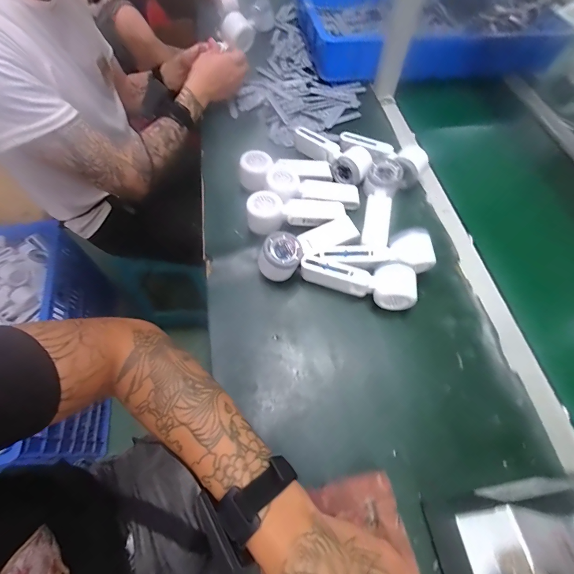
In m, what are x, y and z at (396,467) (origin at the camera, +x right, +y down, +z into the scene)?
(0.129, 0.213, 0.361)

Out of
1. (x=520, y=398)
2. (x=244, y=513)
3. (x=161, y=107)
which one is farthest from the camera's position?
(x=161, y=107)

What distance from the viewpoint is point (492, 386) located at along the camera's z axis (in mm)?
400

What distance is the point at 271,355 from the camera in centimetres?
42.6

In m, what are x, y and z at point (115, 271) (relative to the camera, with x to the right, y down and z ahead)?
(-0.475, -0.042, 0.850)

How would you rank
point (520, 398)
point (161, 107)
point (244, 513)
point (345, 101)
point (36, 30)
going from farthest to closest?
1. point (345, 101)
2. point (161, 107)
3. point (36, 30)
4. point (520, 398)
5. point (244, 513)

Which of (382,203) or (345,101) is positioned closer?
(382,203)

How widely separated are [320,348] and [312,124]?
483 millimetres

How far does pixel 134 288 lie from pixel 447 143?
1084 mm

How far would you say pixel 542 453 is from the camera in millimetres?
363

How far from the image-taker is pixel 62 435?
0.79 metres

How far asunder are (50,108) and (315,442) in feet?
1.98

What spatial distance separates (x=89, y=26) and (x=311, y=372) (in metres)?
0.73

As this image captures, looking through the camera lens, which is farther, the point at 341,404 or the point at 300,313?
the point at 300,313

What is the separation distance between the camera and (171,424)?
10.86 inches

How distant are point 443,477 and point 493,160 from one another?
39.08 inches

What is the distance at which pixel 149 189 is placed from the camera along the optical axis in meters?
0.61

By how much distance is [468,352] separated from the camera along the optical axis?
1.390ft

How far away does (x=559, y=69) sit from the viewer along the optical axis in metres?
0.73

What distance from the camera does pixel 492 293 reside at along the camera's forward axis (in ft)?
1.55

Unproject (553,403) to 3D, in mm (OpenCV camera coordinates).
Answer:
(338, 147, 388)

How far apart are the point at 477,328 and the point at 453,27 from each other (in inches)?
28.93

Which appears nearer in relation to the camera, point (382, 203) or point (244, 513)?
point (244, 513)
